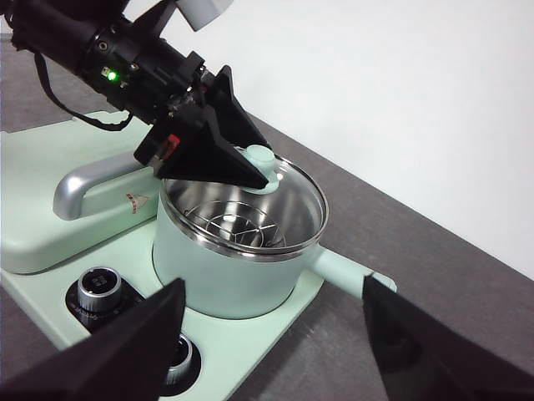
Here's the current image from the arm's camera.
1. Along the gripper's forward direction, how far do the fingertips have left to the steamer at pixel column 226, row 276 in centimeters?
16.0
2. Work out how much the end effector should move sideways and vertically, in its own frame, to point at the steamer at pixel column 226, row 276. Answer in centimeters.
3.9 to the left, then 9.9 down
